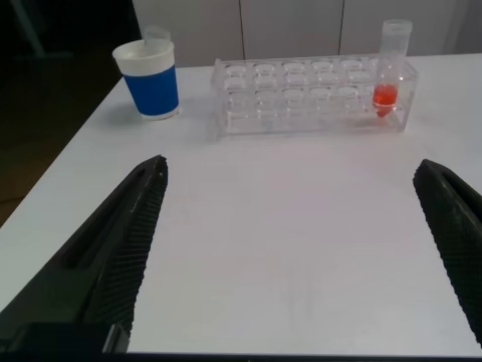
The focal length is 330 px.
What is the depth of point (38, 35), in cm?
307.1
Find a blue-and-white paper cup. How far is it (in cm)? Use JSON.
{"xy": [144, 61], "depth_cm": 39.8}
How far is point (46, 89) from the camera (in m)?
2.43
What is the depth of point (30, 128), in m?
2.03
